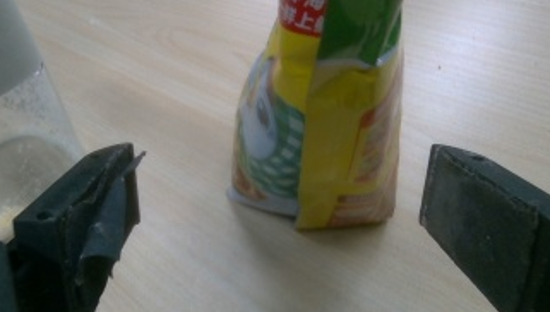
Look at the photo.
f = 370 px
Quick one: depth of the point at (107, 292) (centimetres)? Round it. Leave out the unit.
15

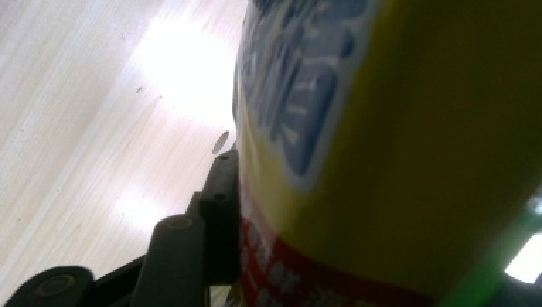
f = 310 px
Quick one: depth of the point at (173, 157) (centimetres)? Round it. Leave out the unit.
24

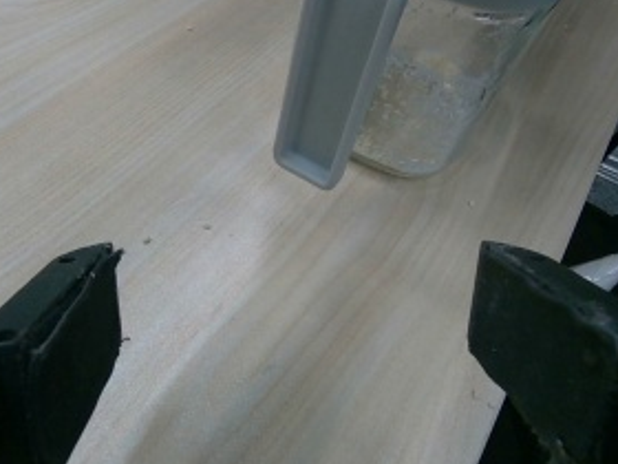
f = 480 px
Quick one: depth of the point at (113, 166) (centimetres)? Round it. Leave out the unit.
17

